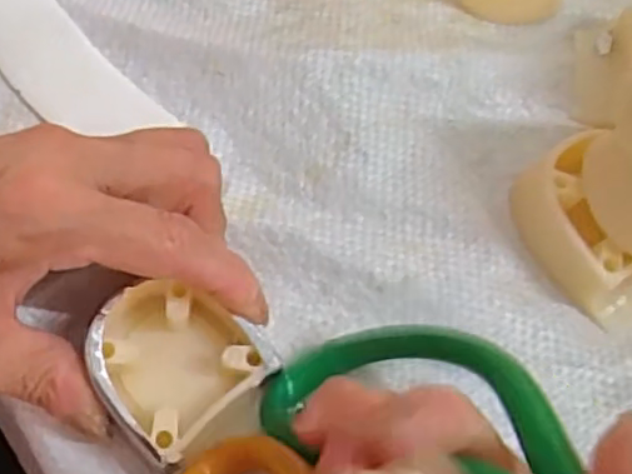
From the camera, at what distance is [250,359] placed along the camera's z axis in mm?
218

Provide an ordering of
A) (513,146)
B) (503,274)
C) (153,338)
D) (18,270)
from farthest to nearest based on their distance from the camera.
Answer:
(513,146), (503,274), (153,338), (18,270)

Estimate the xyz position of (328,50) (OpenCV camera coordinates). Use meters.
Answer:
(0.005, -0.071, 0.280)

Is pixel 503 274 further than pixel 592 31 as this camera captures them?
No

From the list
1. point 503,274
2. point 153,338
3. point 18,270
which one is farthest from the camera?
point 503,274

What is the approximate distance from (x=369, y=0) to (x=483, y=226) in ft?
0.361

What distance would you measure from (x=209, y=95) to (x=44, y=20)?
7.4cm

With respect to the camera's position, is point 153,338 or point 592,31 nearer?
point 153,338

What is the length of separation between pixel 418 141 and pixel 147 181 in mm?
110

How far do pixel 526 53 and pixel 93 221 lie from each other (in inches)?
7.45

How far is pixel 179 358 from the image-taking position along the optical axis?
0.743 ft

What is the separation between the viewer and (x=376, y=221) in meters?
0.257

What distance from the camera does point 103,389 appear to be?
21.0cm

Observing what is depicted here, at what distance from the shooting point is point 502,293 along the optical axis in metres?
0.248

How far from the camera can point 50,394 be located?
0.683ft

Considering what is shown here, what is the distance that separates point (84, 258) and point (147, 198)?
2.4 cm

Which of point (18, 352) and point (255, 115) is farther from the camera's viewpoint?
point (255, 115)

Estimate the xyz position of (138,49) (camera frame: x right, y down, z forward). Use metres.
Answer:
(-0.068, -0.072, 0.280)

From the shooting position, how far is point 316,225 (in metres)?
0.255

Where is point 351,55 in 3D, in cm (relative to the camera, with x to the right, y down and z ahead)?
(1.3, -6.9, 28.0)

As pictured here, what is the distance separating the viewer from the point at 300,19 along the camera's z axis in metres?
0.295

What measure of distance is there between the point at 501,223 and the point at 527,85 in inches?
2.38

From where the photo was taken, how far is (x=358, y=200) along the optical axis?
0.261 m
